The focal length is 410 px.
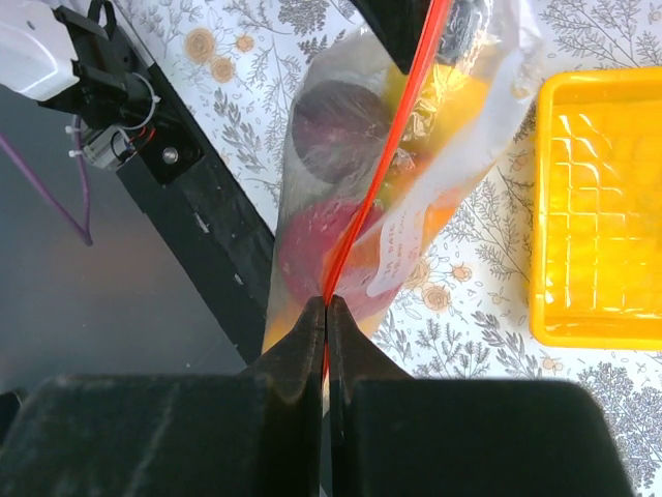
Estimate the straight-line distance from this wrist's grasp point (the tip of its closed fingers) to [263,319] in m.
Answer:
0.361

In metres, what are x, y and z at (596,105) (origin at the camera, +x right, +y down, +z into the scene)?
(0.264, -0.147, 0.400)

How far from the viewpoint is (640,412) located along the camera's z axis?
0.427 metres

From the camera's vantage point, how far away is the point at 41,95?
352 millimetres

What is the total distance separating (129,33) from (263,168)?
0.237 meters

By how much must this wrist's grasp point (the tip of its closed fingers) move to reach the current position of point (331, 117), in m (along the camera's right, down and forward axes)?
(0.001, -0.074, 0.014)

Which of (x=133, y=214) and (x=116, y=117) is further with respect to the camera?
(x=133, y=214)

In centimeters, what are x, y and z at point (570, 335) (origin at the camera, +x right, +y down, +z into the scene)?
(22.4, 7.8, 37.8)

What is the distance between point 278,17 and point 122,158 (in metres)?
0.257

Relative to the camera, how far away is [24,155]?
1.760ft

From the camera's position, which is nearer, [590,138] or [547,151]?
[547,151]

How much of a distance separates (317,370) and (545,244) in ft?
1.154

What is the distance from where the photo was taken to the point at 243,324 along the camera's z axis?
0.502 m

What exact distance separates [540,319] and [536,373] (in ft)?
0.330

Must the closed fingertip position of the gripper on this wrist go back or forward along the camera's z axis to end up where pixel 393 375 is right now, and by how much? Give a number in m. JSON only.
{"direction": "back", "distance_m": 0.072}

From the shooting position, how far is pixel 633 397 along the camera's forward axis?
0.427 m

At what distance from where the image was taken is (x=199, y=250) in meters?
0.502

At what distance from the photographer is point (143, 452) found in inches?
1.19

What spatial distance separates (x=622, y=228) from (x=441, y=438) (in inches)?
18.81

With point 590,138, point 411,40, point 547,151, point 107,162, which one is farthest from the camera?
point 107,162

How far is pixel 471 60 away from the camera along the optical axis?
13.2 centimetres

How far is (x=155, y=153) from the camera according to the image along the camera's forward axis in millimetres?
496

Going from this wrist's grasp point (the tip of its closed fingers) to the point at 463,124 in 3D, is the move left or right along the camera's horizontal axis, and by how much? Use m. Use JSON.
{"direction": "right", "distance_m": 0.047}

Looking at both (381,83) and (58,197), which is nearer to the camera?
(381,83)

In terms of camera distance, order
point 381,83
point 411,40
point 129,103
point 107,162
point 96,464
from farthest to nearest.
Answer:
point 107,162 → point 129,103 → point 381,83 → point 411,40 → point 96,464

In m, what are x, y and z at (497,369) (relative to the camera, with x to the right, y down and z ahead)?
(0.184, 0.129, 0.450)

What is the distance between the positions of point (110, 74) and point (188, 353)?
33.1 centimetres
